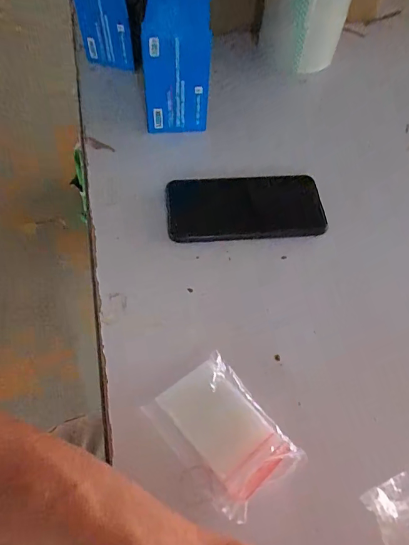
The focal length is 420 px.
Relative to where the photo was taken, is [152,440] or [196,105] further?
[196,105]

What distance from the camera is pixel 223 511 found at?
0.279 m

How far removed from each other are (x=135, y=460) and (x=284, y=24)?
1.916ft

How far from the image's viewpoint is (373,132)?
1.752 feet

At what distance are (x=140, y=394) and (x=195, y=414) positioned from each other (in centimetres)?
4.5

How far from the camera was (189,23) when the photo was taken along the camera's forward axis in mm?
443

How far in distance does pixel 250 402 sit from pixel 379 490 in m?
0.100

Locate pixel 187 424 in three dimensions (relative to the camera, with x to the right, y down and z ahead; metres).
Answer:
(-0.013, 0.115, 0.316)

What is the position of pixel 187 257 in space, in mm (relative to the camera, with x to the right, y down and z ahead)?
(-17, -14, 411)

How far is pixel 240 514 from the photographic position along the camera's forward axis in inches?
11.02

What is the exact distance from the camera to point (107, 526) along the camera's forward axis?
9.30 inches

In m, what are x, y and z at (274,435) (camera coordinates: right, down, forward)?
(0.051, 0.120, 0.307)

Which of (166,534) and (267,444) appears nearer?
(166,534)

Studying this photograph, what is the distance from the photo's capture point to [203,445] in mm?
308

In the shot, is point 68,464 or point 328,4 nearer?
point 68,464

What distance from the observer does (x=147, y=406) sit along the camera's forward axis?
32.0cm

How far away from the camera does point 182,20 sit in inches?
16.69

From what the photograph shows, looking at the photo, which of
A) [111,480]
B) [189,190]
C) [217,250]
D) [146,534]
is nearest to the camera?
[146,534]

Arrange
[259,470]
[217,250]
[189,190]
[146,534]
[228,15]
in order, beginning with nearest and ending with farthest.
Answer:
[146,534], [259,470], [217,250], [189,190], [228,15]

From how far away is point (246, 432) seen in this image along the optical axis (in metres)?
0.309

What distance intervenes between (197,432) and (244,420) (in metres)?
0.036

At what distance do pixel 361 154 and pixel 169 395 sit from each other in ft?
1.311
